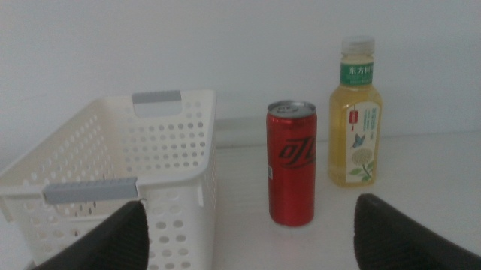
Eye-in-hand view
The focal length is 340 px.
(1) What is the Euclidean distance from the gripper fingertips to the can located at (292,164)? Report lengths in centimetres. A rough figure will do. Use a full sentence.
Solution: The distance separating the can located at (292,164) from the fingertips is 27 cm.
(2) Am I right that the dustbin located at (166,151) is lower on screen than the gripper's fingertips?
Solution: No.
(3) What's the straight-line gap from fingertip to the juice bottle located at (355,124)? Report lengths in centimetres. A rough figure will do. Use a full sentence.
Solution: The Euclidean distance from the gripper fingertips to the juice bottle located at (355,124) is 37 cm.
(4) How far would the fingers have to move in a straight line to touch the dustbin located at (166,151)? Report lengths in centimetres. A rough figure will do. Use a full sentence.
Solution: The Euclidean distance from the gripper fingertips to the dustbin located at (166,151) is 43 cm.
